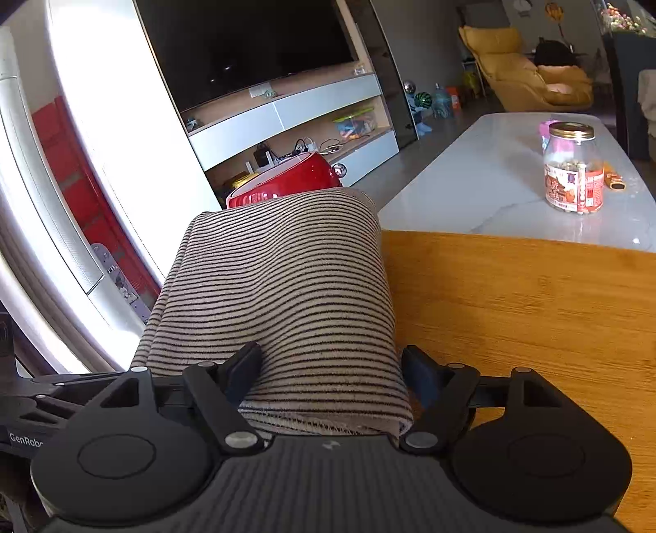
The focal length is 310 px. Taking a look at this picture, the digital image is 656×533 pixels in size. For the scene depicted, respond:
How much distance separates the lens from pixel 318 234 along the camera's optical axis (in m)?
0.178

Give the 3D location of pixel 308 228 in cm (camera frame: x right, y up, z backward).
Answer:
(-1.3, 3.0, -18.4)

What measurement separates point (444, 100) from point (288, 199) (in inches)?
153.16

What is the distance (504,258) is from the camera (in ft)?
0.677

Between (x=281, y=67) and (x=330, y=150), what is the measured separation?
0.730 metres

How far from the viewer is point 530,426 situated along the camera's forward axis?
0.051 metres

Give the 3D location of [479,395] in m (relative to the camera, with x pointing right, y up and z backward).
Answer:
(0.044, -0.034, -0.078)

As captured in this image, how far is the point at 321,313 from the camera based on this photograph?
13.9 centimetres

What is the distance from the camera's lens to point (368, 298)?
5.73 inches

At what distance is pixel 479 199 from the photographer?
528 mm

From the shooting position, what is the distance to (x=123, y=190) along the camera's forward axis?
1111mm

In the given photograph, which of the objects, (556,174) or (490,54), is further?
(490,54)

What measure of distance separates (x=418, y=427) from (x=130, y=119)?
1.529m

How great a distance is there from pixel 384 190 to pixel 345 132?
2.570 ft

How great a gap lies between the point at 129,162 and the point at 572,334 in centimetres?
152.0

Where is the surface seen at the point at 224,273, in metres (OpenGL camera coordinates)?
(-0.067, 0.004, -0.185)

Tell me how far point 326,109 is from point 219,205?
98.9cm

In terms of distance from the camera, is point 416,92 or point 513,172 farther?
point 416,92

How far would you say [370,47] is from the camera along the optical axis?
2.018 m

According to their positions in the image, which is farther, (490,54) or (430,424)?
(490,54)

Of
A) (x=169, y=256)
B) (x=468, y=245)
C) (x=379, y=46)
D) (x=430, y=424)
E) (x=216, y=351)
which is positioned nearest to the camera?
(x=430, y=424)

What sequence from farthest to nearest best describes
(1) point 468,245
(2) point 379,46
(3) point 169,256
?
(2) point 379,46, (3) point 169,256, (1) point 468,245

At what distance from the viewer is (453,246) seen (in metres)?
0.242
